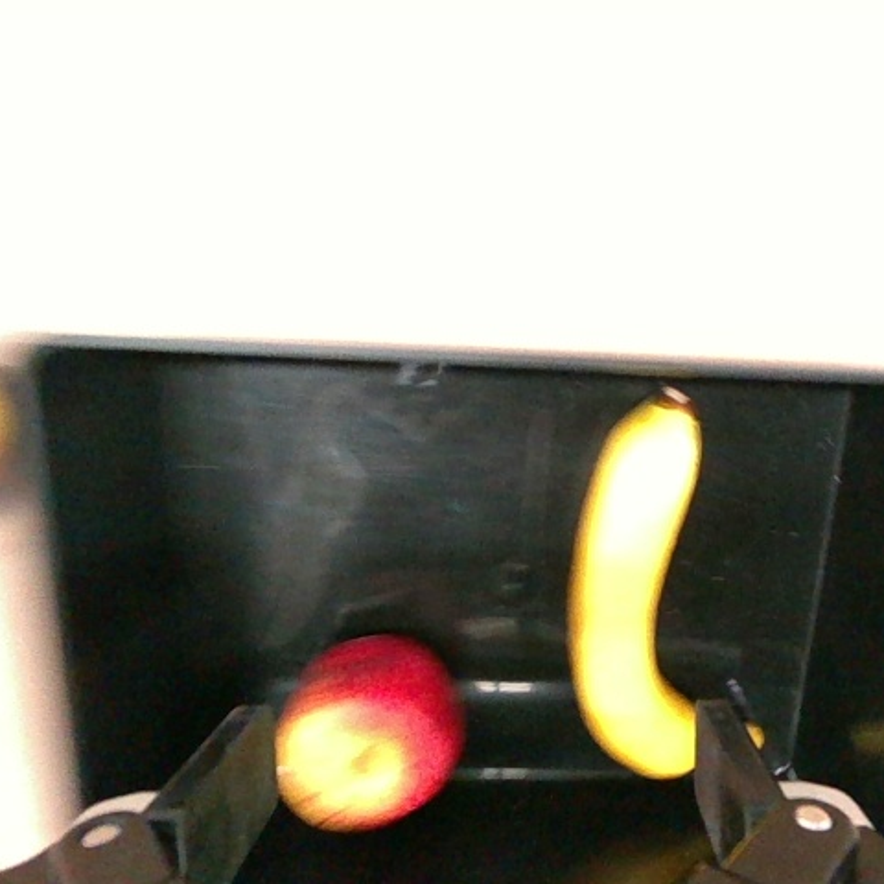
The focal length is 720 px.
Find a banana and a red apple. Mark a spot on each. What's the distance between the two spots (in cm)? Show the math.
Banana: at (630, 590), depth ≈ 30.6 cm
Red apple: at (372, 728), depth ≈ 28.1 cm
Difference across the image ≈ 11.6 cm
Depth difference = 30.6 - 28.1 = 2.5 cm
Straight-line distance = √(difference across the image² + depth difference²) = √(11.6² + 2.5²) = 11.9 cm
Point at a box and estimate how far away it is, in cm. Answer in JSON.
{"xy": [162, 518], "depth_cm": 30.3}
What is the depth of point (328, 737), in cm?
27.7
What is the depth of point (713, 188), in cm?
29.4
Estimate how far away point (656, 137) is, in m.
0.29
